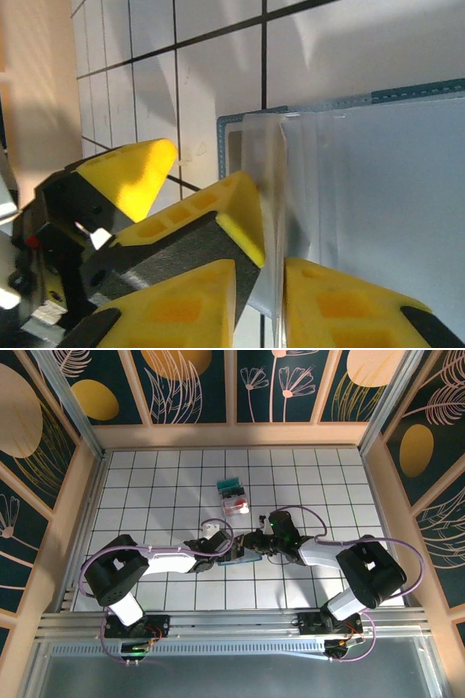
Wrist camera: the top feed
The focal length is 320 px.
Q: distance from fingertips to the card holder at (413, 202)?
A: I'd put it at 2.0 inches.
